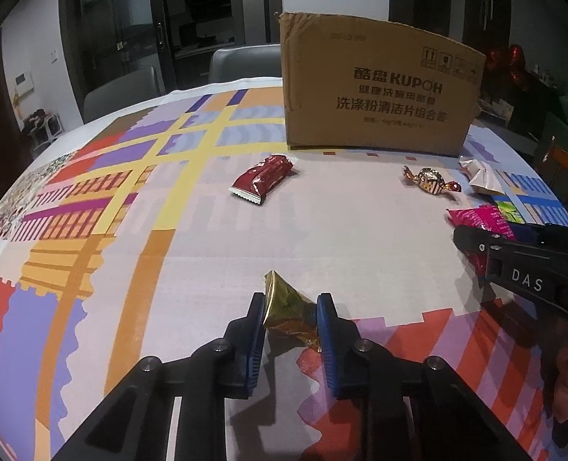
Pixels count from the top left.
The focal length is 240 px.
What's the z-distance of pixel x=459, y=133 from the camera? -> That's 0.224 m.
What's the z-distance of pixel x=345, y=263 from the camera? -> That's 0.154 m.
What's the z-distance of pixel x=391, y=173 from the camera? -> That's 0.225 m.
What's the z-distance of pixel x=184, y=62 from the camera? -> That's 2.545 m.
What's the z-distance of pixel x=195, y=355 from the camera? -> That's 0.069 m.
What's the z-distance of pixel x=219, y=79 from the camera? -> That's 0.601 m.
